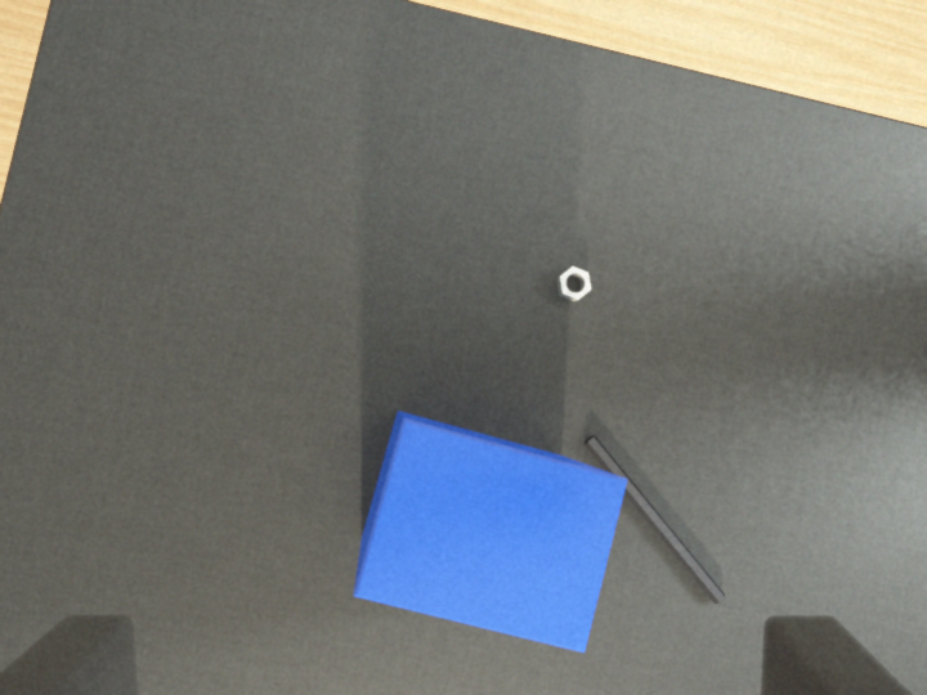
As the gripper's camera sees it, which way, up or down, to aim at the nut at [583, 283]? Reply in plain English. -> Move the hand up.
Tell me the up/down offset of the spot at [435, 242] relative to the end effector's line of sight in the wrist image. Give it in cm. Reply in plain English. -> Move 6.5 cm up.
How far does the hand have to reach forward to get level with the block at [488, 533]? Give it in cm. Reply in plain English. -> 6.2 cm along the approach axis.
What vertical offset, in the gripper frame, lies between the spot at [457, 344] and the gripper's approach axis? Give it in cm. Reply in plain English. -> Just 3.2 cm up.
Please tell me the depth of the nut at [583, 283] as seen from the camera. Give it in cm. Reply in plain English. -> Estimated at 23.1 cm.
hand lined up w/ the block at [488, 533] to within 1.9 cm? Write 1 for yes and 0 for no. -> 1
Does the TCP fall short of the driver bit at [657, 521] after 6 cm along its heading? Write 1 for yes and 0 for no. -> 1
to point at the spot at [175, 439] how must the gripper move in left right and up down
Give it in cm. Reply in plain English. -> Roughly 8.9 cm to the left and 0.4 cm up.
